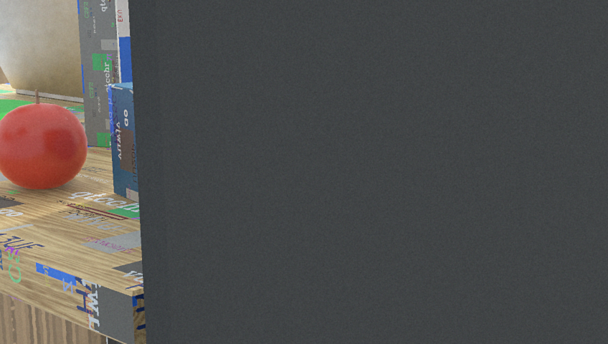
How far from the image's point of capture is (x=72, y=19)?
112.4cm

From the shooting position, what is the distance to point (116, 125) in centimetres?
72.4

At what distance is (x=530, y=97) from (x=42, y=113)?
331 mm

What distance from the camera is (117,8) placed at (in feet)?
2.77

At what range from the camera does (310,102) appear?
52.6cm

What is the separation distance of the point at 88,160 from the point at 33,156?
13.9 cm

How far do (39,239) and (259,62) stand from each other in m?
0.20

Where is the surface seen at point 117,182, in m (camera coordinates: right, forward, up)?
(-0.128, 0.734, -0.007)

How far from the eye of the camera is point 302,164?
20.78 inches

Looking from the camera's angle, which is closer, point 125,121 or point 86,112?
point 125,121

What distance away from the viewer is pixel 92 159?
2.868 feet

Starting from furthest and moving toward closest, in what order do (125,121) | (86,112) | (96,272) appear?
1. (86,112)
2. (125,121)
3. (96,272)

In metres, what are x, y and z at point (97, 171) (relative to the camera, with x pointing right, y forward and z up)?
(-0.160, 0.823, 0.000)

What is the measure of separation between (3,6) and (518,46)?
2.454 ft

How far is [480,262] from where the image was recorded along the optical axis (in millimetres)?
644

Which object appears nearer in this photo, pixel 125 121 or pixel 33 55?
pixel 125 121

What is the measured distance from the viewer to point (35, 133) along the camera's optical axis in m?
0.73

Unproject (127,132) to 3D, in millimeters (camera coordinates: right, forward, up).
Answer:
(-118, 710, 26)

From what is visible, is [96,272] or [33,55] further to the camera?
[33,55]

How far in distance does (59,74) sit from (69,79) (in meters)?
0.02

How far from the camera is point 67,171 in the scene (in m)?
0.75

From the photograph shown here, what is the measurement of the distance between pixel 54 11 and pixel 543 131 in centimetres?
64.4

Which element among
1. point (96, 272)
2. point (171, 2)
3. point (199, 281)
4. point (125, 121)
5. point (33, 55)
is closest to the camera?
point (171, 2)
